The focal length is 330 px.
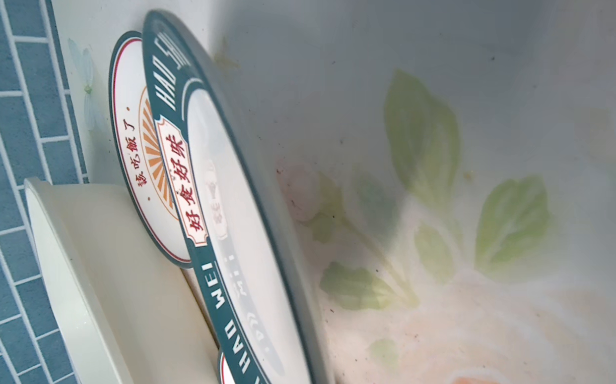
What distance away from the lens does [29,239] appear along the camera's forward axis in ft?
1.845

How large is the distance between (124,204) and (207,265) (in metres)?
0.219

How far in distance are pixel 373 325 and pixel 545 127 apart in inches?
4.73

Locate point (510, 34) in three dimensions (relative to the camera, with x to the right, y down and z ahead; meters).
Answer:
(0.065, -0.047, 0.109)

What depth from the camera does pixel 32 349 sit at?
62.8cm

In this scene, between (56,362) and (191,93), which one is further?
(56,362)

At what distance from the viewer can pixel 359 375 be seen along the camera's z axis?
192 millimetres

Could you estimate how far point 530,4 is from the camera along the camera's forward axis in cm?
10.4

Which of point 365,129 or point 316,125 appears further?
point 316,125

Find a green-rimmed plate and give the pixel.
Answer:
[251,251]

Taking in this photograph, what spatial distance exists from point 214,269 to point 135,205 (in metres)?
0.221

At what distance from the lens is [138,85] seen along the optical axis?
0.973 ft

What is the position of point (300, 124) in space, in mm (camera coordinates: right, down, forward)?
(-3, -33, 187)

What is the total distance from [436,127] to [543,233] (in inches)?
2.05

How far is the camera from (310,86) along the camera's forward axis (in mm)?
175

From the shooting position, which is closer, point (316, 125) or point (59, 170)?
point (316, 125)

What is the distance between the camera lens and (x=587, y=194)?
0.100 metres

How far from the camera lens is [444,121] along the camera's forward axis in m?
0.129
